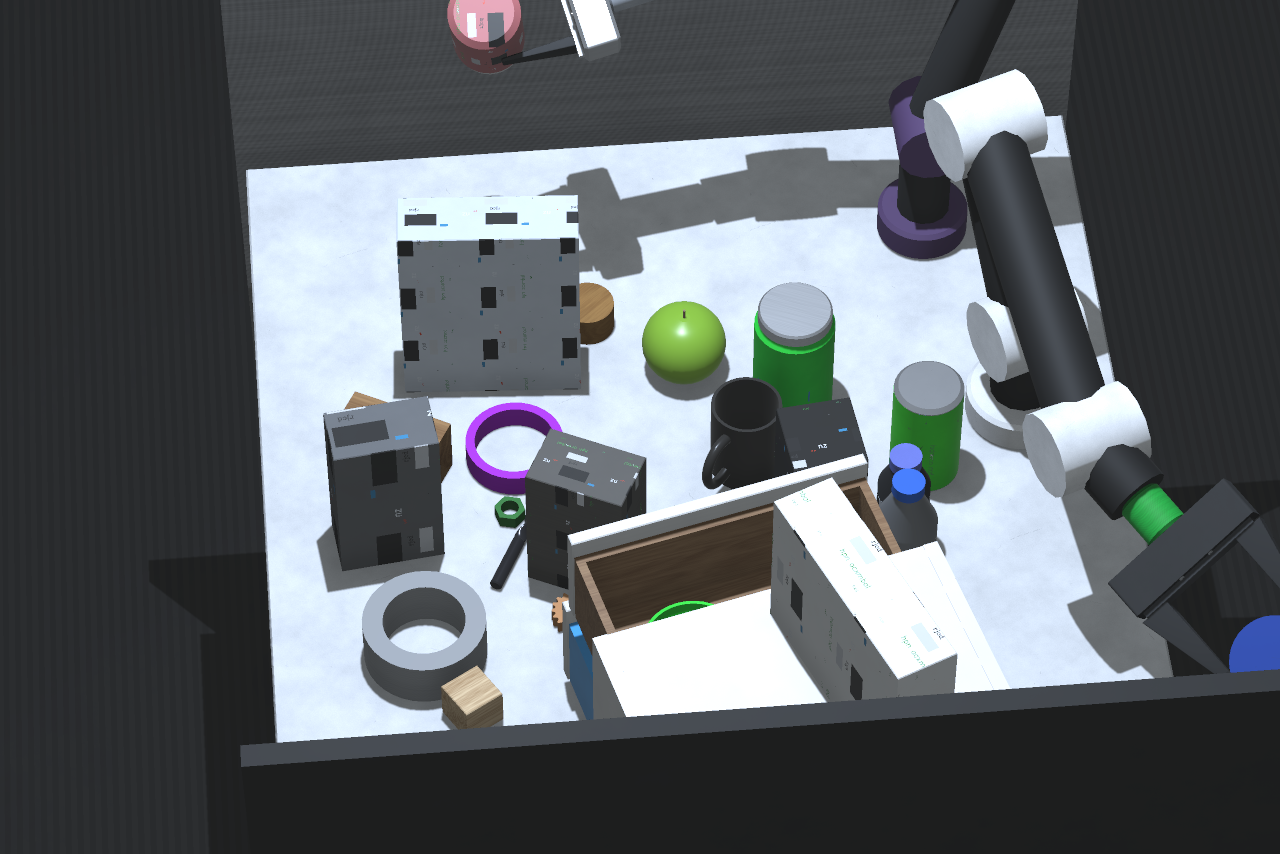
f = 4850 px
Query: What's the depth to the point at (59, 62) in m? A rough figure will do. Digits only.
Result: 6.2
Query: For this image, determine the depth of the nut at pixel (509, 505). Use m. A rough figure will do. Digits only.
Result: 4.6
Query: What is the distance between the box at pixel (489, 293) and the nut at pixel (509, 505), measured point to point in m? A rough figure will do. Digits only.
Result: 0.2
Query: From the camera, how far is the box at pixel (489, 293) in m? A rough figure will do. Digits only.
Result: 4.6
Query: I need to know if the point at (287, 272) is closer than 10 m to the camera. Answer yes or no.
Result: yes
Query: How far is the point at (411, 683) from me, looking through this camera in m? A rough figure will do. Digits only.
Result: 4.4
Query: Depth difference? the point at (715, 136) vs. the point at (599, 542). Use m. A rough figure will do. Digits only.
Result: 0.7
